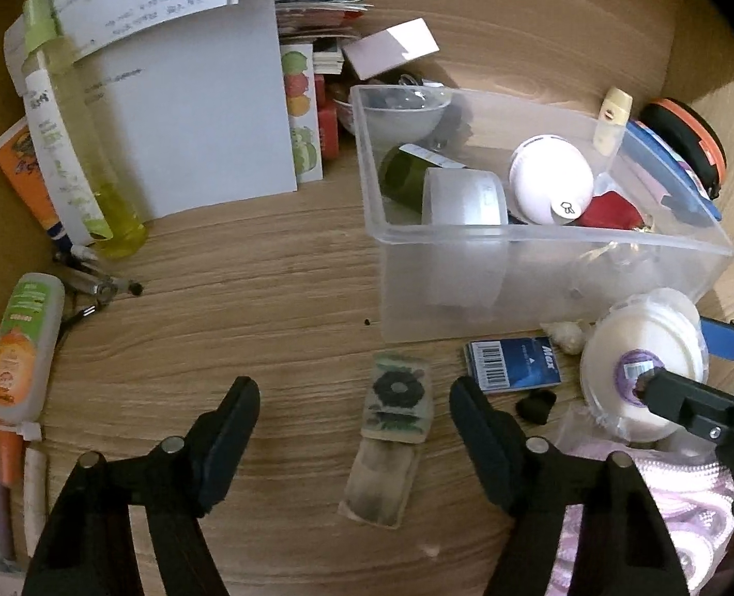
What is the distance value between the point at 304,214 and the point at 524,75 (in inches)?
12.32

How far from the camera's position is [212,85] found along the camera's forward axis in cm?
14.9

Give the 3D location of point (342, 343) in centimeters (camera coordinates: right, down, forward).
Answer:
(-1.2, 2.2, 15.1)

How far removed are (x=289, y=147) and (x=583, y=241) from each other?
0.619 ft

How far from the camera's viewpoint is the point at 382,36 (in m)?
0.18

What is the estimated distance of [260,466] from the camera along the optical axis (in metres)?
0.11

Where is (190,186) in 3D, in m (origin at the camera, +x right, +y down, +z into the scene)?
(-0.132, -0.085, 0.202)

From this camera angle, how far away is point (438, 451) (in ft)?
0.39

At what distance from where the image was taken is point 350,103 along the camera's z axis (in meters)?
0.21

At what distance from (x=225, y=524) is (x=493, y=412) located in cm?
11.3

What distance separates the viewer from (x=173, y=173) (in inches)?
7.46

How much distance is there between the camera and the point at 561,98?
11.52 inches

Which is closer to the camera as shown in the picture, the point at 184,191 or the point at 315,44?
the point at 315,44

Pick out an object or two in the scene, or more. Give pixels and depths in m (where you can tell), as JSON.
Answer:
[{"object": "flat green-patterned sachet", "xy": [392, 420], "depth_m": 0.109}, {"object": "bin", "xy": [536, 244], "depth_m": 0.095}, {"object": "blue box", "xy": [509, 363], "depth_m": 0.137}, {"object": "tall yellow bottle", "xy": [71, 156]}, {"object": "orange tube", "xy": [18, 347]}]

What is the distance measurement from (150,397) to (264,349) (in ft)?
0.22

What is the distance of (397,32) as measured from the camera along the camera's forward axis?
7.18 inches

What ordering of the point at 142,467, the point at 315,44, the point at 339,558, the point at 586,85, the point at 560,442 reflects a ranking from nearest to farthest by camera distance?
the point at 142,467 < the point at 339,558 < the point at 560,442 < the point at 315,44 < the point at 586,85

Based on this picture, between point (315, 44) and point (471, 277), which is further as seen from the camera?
point (315, 44)
